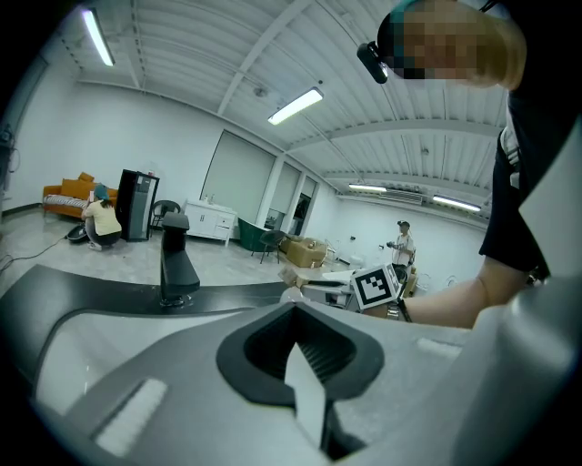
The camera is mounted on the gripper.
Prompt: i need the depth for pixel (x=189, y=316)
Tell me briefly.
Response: Relative to the camera, pixel (x=189, y=316) sits at a depth of 21 cm.

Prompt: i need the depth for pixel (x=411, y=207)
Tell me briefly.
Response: Relative to the camera, pixel (x=411, y=207) sits at a depth of 304 cm.

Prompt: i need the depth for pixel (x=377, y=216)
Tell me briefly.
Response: Relative to the camera, pixel (x=377, y=216) sits at a depth of 387 cm.

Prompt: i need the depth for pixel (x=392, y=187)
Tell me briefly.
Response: Relative to the camera, pixel (x=392, y=187) sits at a depth of 328 cm.

